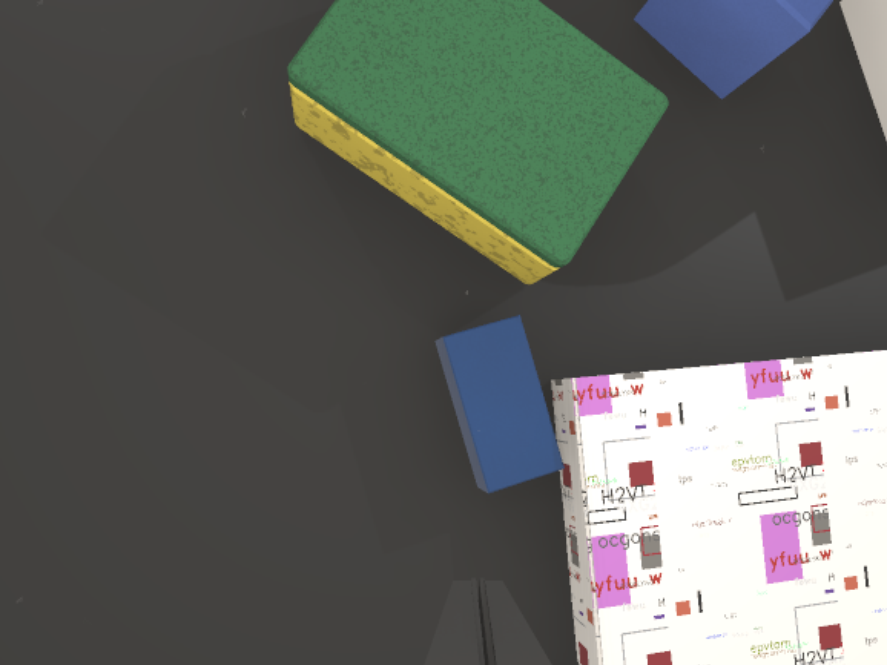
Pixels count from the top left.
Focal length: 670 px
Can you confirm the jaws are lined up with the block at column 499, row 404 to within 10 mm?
Nope
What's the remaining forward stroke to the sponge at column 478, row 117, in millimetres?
55 mm
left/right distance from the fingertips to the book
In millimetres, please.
Right: 84 mm
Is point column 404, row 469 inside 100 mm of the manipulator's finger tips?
Yep
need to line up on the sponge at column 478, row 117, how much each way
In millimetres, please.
Right: 2 mm and up: 108 mm
